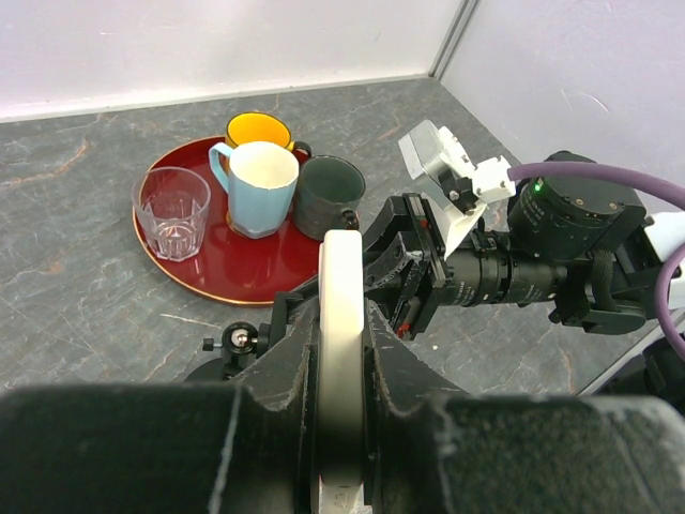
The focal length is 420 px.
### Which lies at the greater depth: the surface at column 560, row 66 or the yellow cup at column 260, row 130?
The surface at column 560, row 66

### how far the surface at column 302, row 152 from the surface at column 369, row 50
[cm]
37.9cm

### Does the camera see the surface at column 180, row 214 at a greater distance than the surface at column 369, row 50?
No

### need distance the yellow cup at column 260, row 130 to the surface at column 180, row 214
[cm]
16.4cm

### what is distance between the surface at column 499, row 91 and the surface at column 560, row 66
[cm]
14.1cm

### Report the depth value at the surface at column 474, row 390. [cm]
53.3cm

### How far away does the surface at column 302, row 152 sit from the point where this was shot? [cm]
64.4cm

